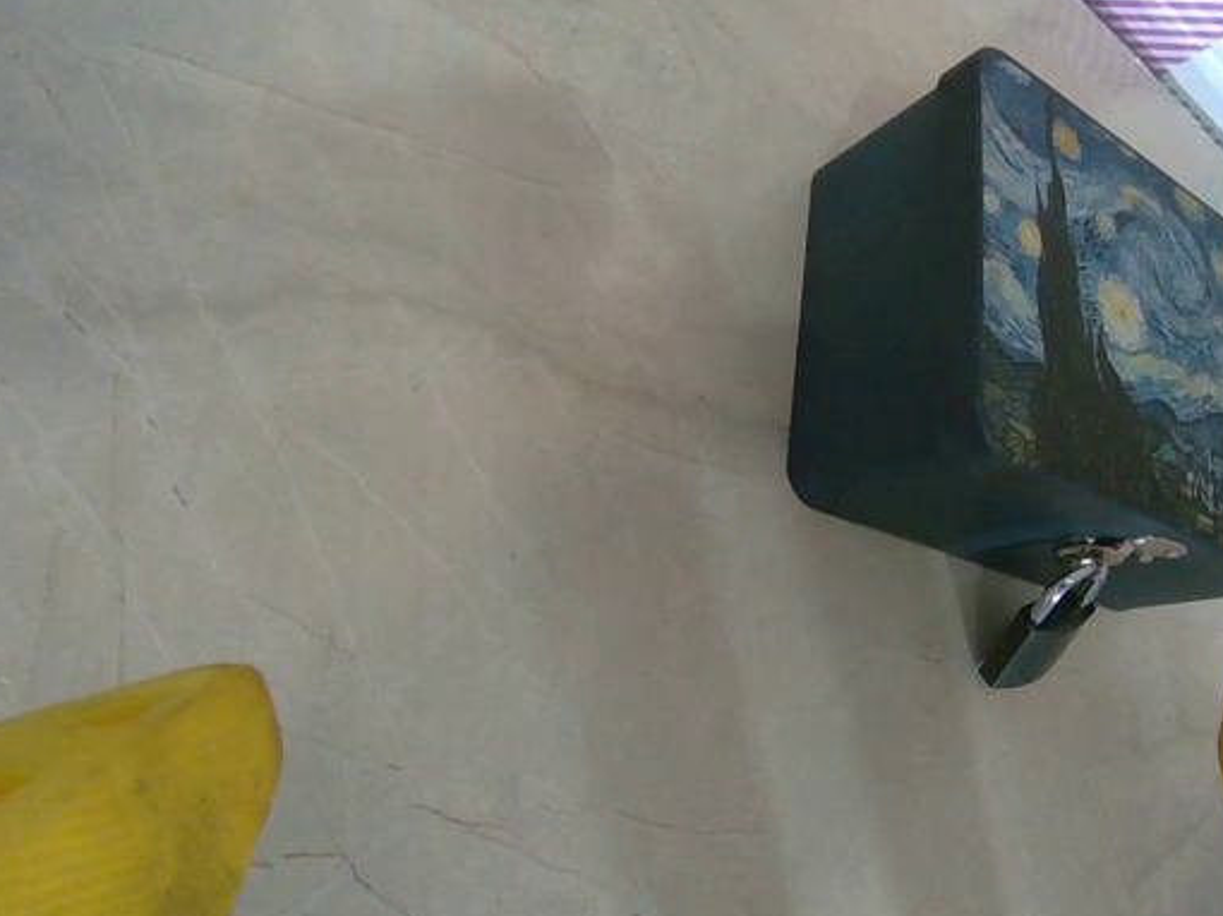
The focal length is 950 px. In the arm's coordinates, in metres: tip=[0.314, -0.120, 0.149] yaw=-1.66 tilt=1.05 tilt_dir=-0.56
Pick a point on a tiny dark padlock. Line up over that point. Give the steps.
Tiny dark padlock: at (1034, 631)
Spot straight below the gripper: (338, 754)
Gap right in the image ≈ 0.185 m
Gap up in the image ≈ 0.036 m
Image right, in the arm's axes = (cos(yaw), sin(yaw)) = (cos(-1.66), sin(-1.66)) = (-0.089, -0.996)
Image up, in the arm's axes = (-sin(yaw), cos(yaw)) = (0.996, -0.089)
Move = gap right × image right + gap up × image up = 0.185 × (-0.089, -0.996) + 0.036 × (0.996, -0.089) = (0.019, -0.187) m
Goal = tip + move = (0.314, -0.120) + (0.019, -0.187) = (0.333, -0.307) m
Length of the move = √(0.019² + (-0.187)²) = 0.188 m
Lined up before the move (within 0.02 m)? 0.188 ≥ 0.02, so no
